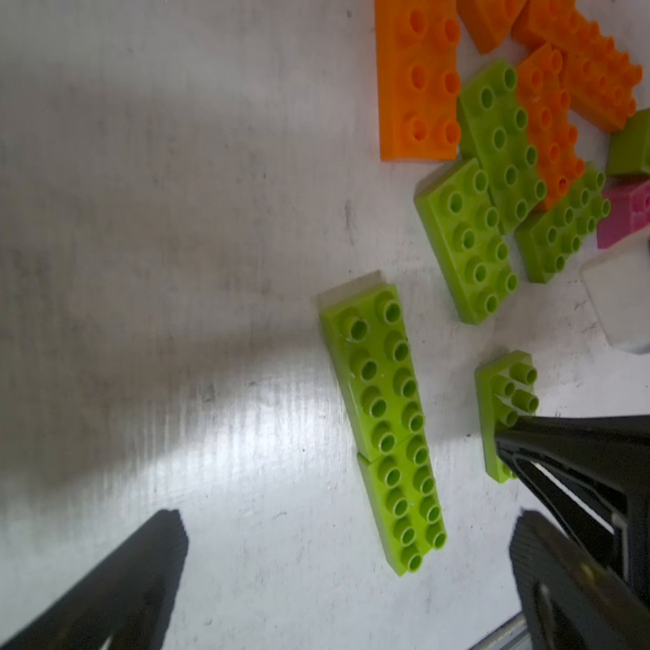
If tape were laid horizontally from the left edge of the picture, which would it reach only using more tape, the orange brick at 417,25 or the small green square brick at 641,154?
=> the small green square brick
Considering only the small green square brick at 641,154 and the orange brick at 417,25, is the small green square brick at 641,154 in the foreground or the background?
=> the background
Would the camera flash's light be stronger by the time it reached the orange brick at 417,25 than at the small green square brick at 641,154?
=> yes
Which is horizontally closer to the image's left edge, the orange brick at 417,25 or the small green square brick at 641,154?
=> the orange brick
